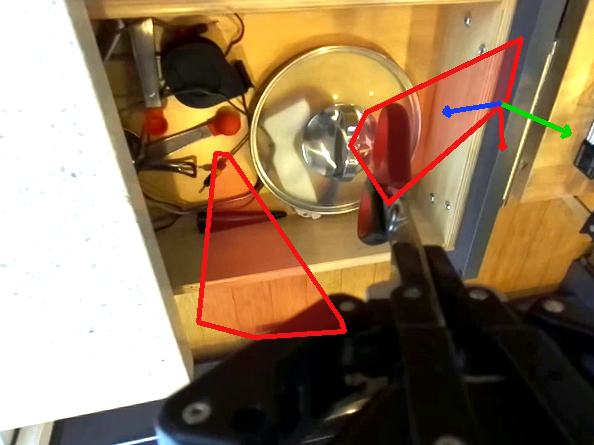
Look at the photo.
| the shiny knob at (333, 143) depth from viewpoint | 0.431 meters. |
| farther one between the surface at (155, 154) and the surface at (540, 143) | The surface at (540, 143). |
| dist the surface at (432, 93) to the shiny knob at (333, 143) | 0.123 meters. |
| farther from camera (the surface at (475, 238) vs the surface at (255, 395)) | The surface at (475, 238). |
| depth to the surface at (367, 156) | 0.434 meters. |
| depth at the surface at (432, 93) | 0.458 meters. |
